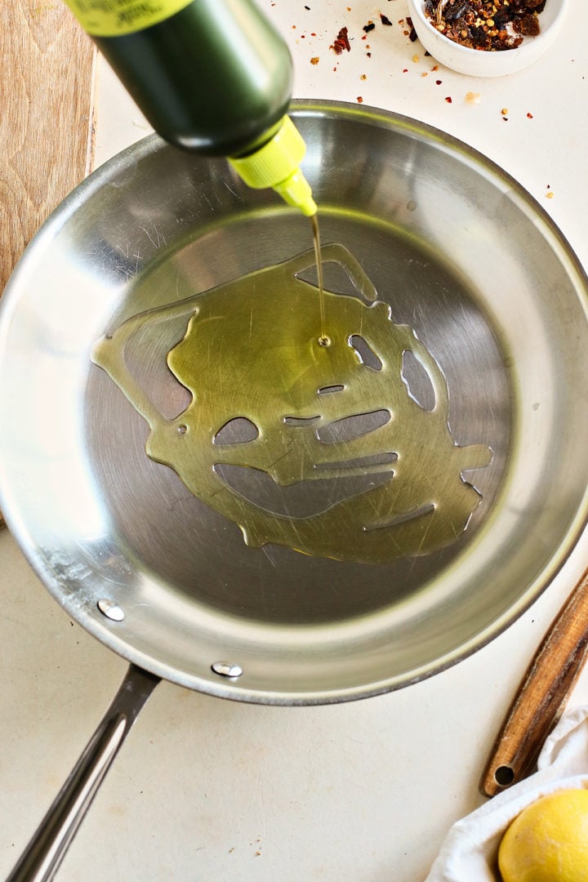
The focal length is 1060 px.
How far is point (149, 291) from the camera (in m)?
0.571
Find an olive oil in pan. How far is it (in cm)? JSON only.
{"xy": [308, 417], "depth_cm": 55.6}
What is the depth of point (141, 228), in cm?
56.7
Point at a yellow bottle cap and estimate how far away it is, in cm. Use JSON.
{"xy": [279, 167], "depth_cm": 43.4}
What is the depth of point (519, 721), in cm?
52.8
